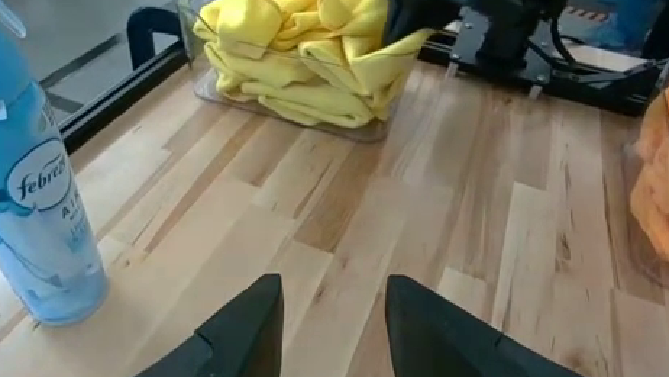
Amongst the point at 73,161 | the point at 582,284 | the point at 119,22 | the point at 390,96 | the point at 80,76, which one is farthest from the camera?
the point at 119,22

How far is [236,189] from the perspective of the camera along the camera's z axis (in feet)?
1.426

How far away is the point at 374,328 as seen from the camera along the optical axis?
34.6 cm

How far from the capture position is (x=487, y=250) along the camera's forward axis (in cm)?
42.0

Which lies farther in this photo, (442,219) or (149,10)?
(149,10)

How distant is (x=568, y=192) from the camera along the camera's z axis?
49.5 centimetres

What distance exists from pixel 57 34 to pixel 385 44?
96.09 inches

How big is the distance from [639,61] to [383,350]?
62.1cm

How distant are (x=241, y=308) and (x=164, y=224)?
0.335 m

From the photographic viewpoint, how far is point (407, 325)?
0.290 ft

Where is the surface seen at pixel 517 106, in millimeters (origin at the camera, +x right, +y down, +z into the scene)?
(227, -101, 609)

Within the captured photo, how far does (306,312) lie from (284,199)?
12.2 cm

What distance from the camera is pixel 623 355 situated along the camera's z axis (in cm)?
35.7

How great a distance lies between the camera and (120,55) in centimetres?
221.8

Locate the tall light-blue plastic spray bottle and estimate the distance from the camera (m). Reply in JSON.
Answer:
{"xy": [2, 155], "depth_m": 0.214}

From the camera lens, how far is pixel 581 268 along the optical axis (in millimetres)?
418

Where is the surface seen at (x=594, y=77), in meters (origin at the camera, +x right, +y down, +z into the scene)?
(0.327, -0.139, 0.627)

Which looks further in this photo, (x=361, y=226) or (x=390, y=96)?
(x=390, y=96)
